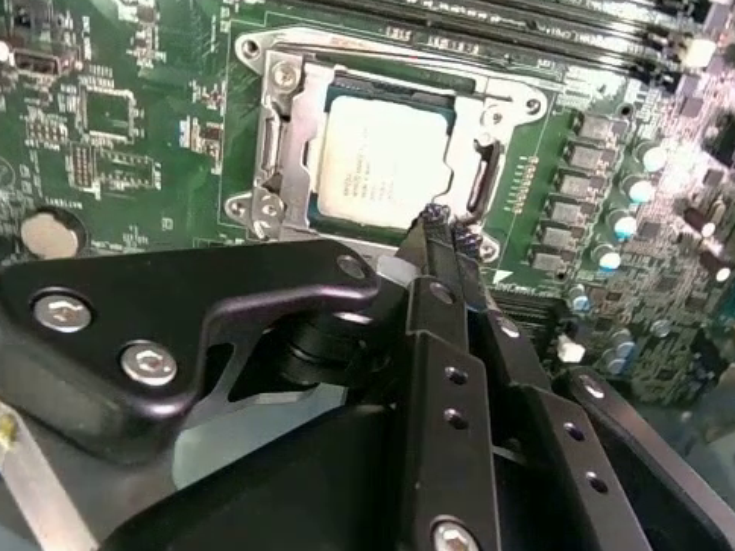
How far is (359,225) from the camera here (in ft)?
0.722

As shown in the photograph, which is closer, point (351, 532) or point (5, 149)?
point (351, 532)

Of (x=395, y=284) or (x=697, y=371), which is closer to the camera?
(x=395, y=284)

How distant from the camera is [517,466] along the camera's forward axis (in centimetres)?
8.8

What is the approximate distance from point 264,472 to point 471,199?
161mm

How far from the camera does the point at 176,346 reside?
2.98 inches

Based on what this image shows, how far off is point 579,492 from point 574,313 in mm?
170

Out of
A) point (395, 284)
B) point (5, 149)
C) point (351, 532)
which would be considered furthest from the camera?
point (5, 149)

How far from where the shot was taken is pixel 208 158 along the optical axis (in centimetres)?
21.3

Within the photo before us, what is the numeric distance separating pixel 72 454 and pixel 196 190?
0.160 metres

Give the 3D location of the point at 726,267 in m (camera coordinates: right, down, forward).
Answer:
(0.134, -0.003, 0.219)

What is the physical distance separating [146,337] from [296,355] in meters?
0.037

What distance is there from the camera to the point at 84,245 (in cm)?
23.0

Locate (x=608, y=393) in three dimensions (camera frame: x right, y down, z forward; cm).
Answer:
(4.7, 2.3, 11.5)

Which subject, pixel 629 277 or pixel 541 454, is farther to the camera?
pixel 629 277

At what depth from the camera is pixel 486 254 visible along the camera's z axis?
0.229m

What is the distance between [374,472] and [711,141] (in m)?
0.191

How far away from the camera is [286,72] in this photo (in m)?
0.192

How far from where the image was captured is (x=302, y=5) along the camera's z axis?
0.185 m

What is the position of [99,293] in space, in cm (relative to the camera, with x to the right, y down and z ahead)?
(-3.4, 0.2, 7.8)

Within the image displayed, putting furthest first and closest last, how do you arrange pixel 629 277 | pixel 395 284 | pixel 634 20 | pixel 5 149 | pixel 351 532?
pixel 629 277 → pixel 5 149 → pixel 634 20 → pixel 395 284 → pixel 351 532

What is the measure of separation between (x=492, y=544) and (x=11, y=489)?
5.9 centimetres

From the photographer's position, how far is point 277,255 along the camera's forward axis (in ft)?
0.341
